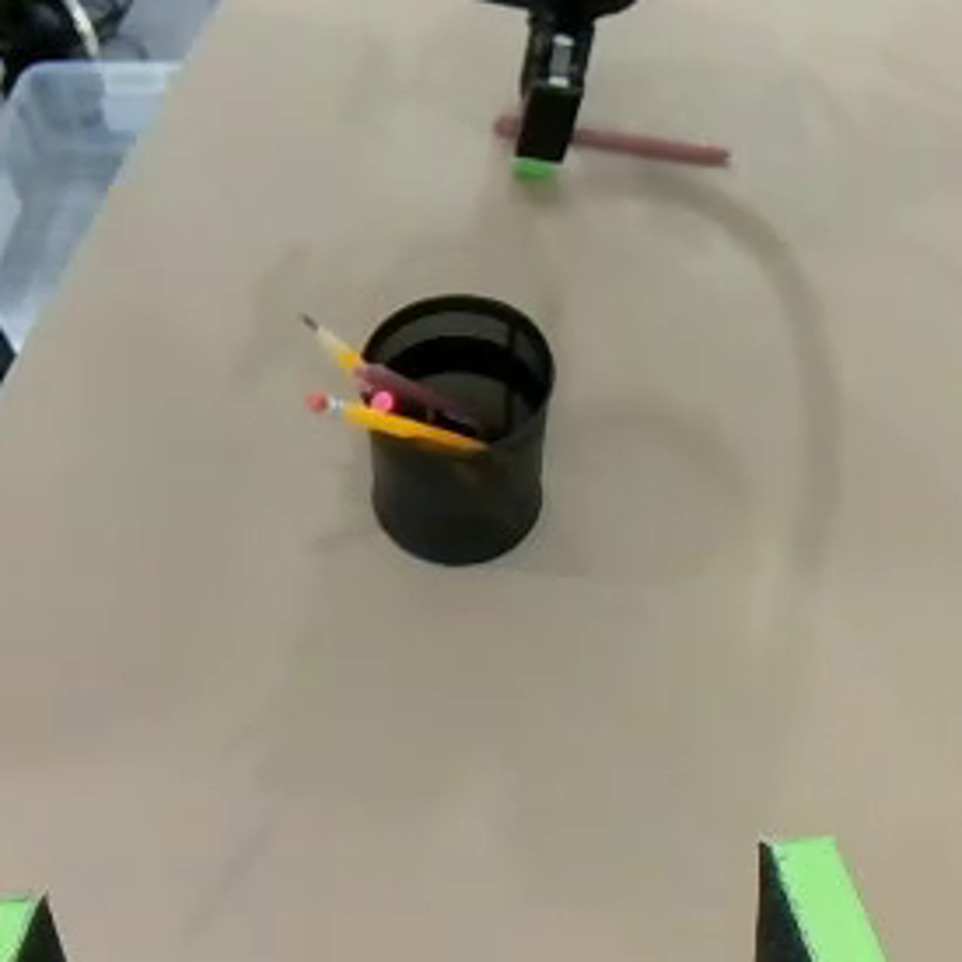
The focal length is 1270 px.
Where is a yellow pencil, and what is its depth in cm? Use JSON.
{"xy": [407, 432], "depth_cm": 51.3}
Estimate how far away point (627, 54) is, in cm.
76.4
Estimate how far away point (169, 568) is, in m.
0.603
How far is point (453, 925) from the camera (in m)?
0.518
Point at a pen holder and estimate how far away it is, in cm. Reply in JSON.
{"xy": [453, 505], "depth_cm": 55.3}
